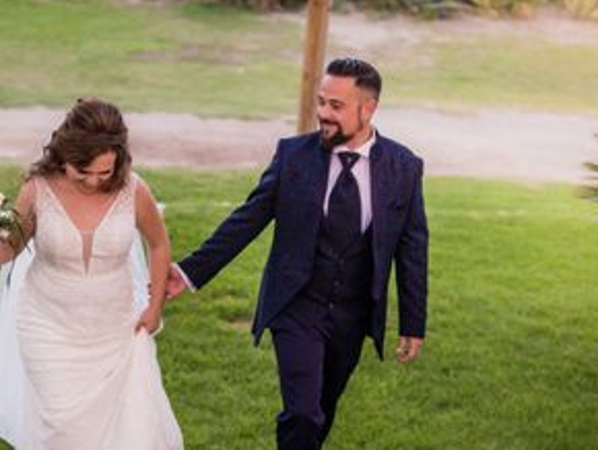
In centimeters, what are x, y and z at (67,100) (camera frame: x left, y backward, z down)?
(279, -1293, -150)

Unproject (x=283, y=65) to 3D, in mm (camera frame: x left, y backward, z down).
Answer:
(232, -15982, -2355)

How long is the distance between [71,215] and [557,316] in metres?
4.43

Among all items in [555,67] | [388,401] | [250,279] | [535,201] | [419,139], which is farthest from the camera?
[555,67]

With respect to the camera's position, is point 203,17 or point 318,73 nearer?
point 318,73

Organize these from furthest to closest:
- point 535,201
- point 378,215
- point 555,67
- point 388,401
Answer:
point 555,67 → point 535,201 → point 388,401 → point 378,215

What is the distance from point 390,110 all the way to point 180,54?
3.70m

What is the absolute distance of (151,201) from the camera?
15.6ft

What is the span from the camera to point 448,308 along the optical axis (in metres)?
7.78

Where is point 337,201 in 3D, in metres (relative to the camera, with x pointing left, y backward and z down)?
(-0.16, -4.60, -0.10)

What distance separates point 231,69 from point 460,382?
375 inches

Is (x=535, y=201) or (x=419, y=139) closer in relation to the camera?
(x=535, y=201)

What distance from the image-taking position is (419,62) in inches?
673

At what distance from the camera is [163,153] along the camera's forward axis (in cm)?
1121

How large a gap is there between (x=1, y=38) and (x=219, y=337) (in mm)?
10268

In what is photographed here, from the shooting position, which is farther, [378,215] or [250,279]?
[250,279]

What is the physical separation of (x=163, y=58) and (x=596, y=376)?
10.1 meters

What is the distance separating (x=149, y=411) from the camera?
4.75 metres

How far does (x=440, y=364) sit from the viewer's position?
691 centimetres

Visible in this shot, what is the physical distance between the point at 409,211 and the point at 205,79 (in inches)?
405

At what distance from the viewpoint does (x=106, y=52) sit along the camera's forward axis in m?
15.6

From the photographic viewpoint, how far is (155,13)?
18754 millimetres

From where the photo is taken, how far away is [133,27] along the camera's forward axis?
17.4 meters
